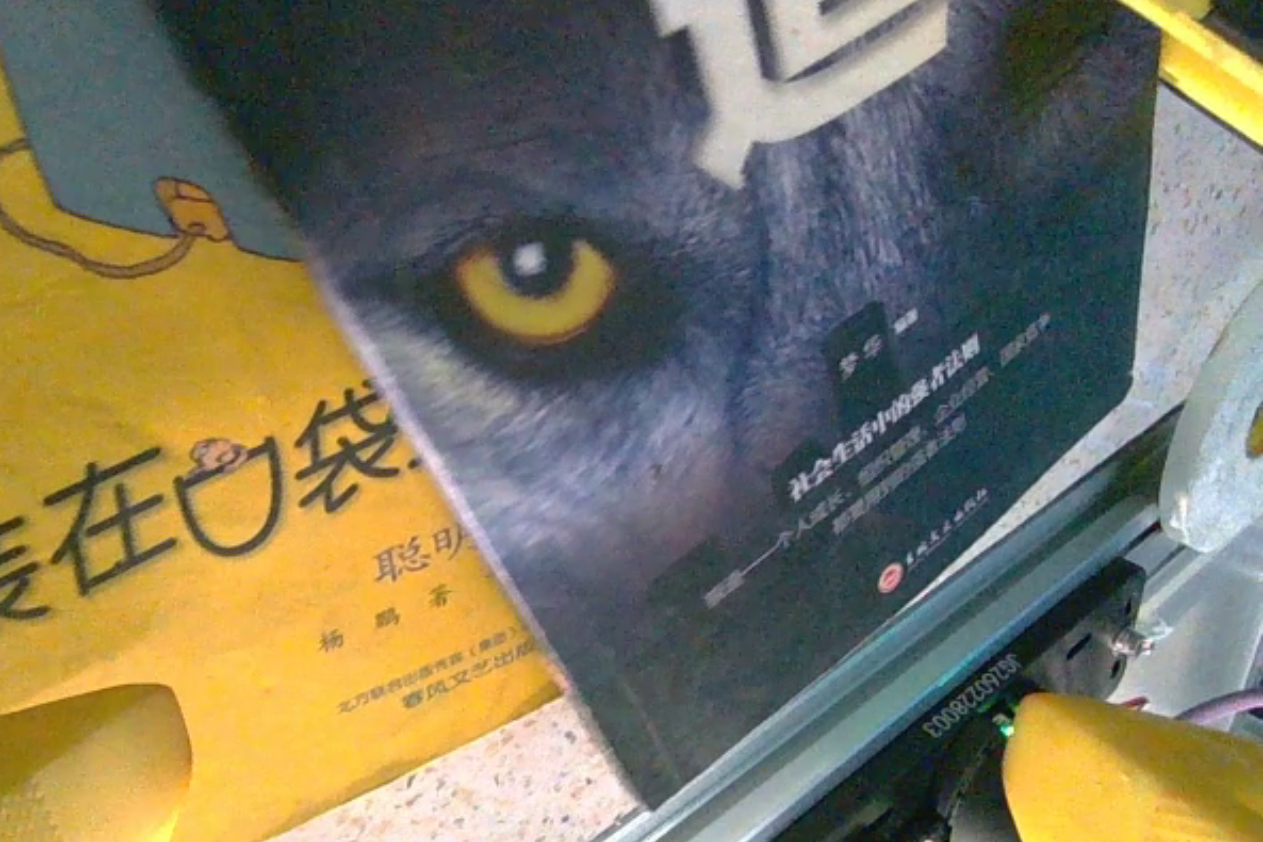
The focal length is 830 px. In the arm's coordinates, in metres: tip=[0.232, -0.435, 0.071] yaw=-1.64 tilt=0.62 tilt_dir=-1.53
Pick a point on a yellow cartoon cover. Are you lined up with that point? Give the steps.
Yellow cartoon cover: pixel (162, 484)
Where the gripper would land if lowered vertically: (441, 576)
Offset right in the picture ≈ -0.033 m
Offset up in the picture ≈ 0.023 m
Picture right, in the arm's axes = (cos(yaw), sin(yaw)) = (cos(-1.64), sin(-1.64)) = (-0.069, -0.998)
Picture up, in the arm's axes = (-sin(yaw), cos(yaw)) = (0.998, -0.069)
Move = offset right × picture right + offset up × picture up = -0.033 × (-0.069, -0.998) + 0.023 × (0.998, -0.069) = (0.025, 0.031) m
Goal = tip + move = (0.232, -0.435) + (0.025, 0.031) = (0.257, -0.404) m
Length of the move = √(0.025² + 0.031²) = 0.040 m
Lined up (within 0.02 m)? 0.040 ≥ 0.02, so no
